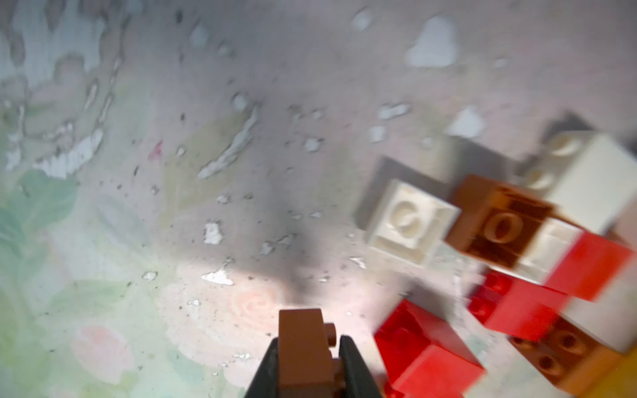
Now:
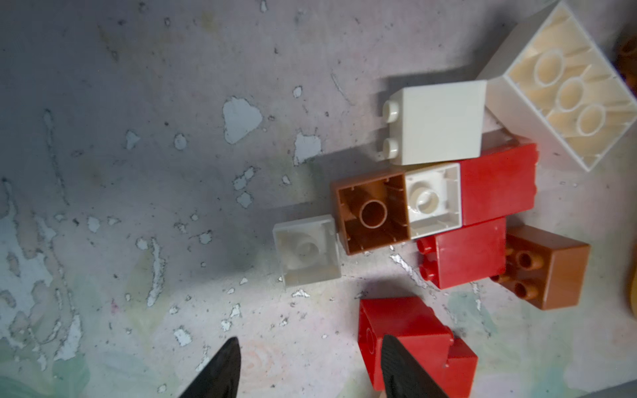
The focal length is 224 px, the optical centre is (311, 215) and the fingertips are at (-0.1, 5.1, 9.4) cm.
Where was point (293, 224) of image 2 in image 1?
[419, 193]
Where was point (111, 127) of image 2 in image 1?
out of view
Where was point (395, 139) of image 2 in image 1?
[553, 173]
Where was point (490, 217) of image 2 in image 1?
[561, 289]
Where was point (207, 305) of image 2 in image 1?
[262, 216]
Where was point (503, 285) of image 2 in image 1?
[519, 350]
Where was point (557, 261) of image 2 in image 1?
[599, 356]
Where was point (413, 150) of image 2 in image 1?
[564, 193]
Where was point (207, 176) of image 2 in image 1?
[361, 80]
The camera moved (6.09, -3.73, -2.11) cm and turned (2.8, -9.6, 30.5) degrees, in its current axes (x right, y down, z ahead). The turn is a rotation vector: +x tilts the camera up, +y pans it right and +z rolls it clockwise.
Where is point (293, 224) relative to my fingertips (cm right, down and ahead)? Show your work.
In image 1: (419, 193)
Lens distortion: small
Without the rotation = (419, 193) rotated by (-2.8, 9.6, -30.5) degrees = (440, 136)
Parallax in x = 440 - 293 = 147 px
Pixels from centre = 440 - 311 = 129 px
Depth = (focal length · move right - pixels from centre · move ahead) / parallax = (224 · 6.09 - 129 · (-2.11)) / 147 = (1364.16 - (-272.19)) / 147 = 1636.35 / 147 = 11.1 cm
Right of the camera = (x - centre x) · depth / focal length = (293 - 311) · 11.1 / 224 = -0.9 cm
Down from the camera = (y - centre y) · depth / focal length = (224 - 215) · 11.1 / 224 = 0.4 cm
From the fingertips = (right, down, depth) - fingertips = (-0.9, 0.4, 11.1) - (-0.1, 5.1, 9.4) = (-0.8, -4.7, 1.7) cm
Between the fingers? no
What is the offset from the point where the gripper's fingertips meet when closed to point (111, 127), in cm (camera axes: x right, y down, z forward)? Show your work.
In image 1: out of view, so can't triangulate
Depth ≈ 10.7 cm
Right of the camera ≈ -9.6 cm
Down from the camera ≈ -4.0 cm
From the fingertips = (right, down, depth) - fingertips = (-9.6, -4.0, 10.7) - (-0.1, 5.1, 9.4) = (-9.5, -9.1, 1.3) cm
Between the fingers? no
